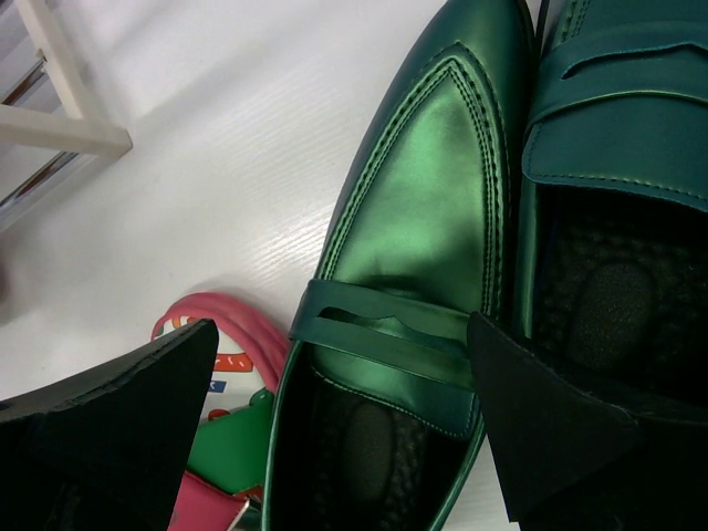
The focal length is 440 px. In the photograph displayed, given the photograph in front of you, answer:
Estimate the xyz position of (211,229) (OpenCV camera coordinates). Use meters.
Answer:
(-0.095, -0.026, 0.288)

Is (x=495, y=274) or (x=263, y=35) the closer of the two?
(x=495, y=274)

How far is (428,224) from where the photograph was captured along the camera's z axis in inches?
7.35

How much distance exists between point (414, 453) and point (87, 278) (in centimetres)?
27.2

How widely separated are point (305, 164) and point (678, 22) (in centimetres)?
18.1

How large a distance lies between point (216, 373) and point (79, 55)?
0.802ft

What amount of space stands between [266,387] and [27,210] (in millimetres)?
254

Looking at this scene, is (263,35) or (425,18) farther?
(263,35)

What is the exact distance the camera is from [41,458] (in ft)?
0.219

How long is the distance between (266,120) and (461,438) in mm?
206

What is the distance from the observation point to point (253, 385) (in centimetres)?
25.5

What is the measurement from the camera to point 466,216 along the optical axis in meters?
0.181

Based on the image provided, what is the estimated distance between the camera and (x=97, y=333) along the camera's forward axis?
13.18 inches

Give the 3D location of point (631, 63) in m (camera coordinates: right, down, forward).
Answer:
(0.086, -0.064, 0.135)

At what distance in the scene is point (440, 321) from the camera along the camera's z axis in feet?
0.576

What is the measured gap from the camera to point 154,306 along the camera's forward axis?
1.026 ft

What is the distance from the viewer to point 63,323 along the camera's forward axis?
34.6 centimetres

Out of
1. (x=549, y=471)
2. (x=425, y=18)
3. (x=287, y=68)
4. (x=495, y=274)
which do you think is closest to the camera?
(x=549, y=471)

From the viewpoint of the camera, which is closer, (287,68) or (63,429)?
(63,429)

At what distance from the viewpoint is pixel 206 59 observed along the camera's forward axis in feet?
0.892

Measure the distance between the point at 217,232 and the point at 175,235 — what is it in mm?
35

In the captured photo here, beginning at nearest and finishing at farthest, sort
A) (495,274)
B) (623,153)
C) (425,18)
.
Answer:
1. (623,153)
2. (495,274)
3. (425,18)

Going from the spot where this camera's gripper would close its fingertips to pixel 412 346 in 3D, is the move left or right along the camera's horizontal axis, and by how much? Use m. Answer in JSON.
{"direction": "right", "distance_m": 0.028}

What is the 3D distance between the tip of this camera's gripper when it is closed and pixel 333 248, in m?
0.065

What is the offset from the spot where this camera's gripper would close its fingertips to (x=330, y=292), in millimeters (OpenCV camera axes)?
(-6, -8, 48)

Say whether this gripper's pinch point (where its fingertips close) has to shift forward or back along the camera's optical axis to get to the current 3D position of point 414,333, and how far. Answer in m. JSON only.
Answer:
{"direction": "forward", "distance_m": 0.030}

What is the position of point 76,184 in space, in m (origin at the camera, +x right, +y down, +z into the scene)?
(-0.208, -0.063, 0.322)
